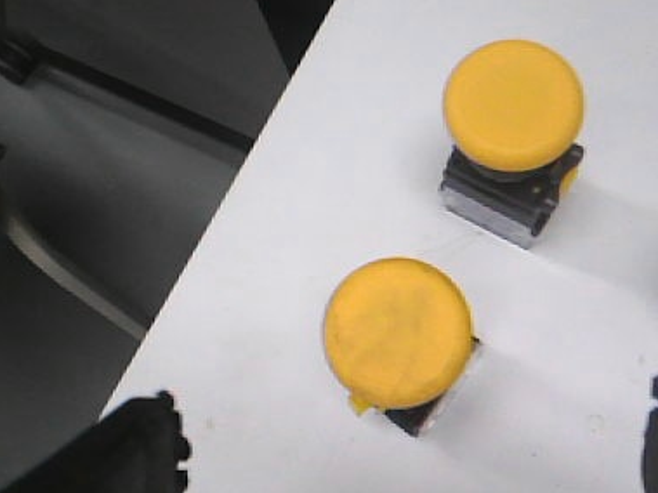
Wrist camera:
Jaw opening for the yellow button at <511, 94>? About 3.7 cm.
How far from the camera would you say the yellow button at <511, 94> is? About 22.9 cm.
